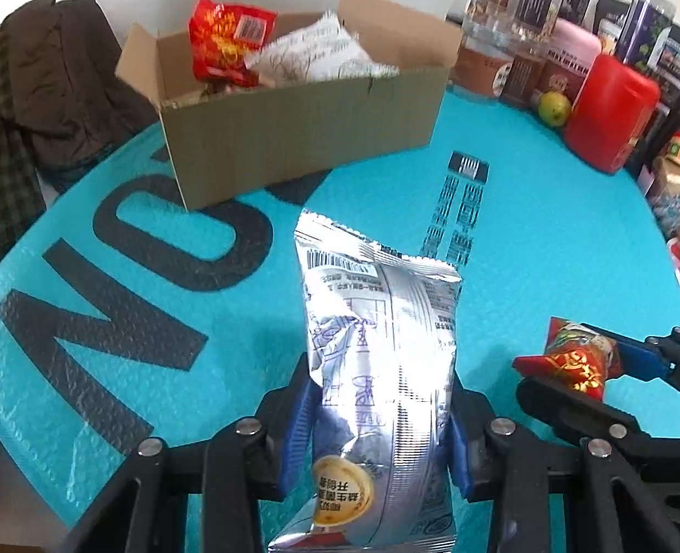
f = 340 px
the surface at <498, 291> distance from lens (centimetres)	21.1
true distance the surface at <254, 57> to the surface at <534, 325> (centimetres)	29.0
Euclidean distance the surface at <352, 534> to the surface at <519, 87> (centimetres)	53.0
farther target (the surface at <254, 57>, the surface at <416, 443>)	surface at <254, 57>
